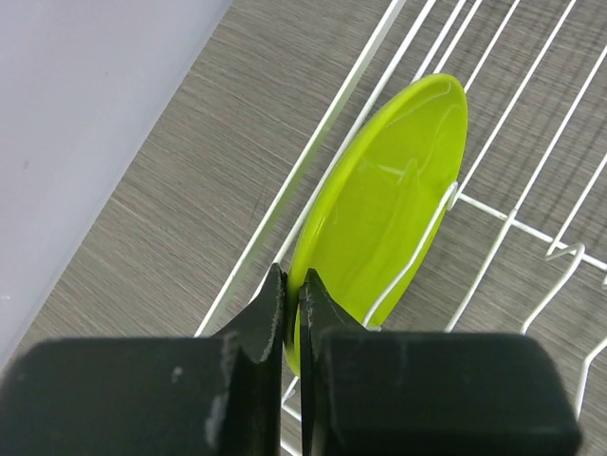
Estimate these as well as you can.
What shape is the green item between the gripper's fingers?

round and shallow, like a disc

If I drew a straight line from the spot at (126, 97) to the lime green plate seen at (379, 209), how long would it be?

0.231 m

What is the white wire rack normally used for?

It is used to hold dishes upright while they dry or are stored.

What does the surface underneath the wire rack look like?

grey-brown with a wood grain

